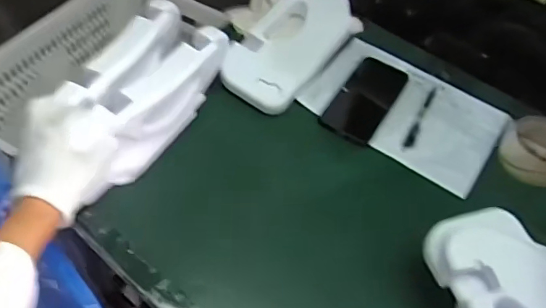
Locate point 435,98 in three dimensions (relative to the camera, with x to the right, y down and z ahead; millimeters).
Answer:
(252, -87, 766)

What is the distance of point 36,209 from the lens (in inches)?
16.05

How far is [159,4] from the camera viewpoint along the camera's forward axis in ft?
2.03

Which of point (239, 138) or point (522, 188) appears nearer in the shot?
point (239, 138)

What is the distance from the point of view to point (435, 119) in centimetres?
74.3

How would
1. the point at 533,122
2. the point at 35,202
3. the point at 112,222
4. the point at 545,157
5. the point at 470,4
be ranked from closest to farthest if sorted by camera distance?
the point at 35,202, the point at 112,222, the point at 545,157, the point at 533,122, the point at 470,4

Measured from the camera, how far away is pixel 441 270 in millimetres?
497

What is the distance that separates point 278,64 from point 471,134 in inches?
12.18

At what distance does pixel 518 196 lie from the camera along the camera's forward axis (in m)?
0.76

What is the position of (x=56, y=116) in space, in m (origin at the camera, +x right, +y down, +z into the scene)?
(-0.211, -0.036, 0.451)

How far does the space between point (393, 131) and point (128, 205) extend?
392 mm

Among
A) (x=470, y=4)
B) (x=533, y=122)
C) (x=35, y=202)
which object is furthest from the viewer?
(x=470, y=4)

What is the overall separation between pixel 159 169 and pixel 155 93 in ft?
0.48

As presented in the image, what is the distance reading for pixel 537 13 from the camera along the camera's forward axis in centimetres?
93.4

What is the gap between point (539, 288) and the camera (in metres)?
0.48

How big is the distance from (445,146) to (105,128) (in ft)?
1.61

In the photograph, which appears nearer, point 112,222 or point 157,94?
point 157,94

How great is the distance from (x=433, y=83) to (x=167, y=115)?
1.466ft

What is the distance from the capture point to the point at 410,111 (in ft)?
2.42

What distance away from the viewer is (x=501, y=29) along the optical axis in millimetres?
1008

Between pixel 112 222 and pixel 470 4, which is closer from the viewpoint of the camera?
pixel 112 222

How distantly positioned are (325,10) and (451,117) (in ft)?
0.83

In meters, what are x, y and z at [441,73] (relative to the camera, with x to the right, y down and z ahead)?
(0.292, -0.139, 0.854)
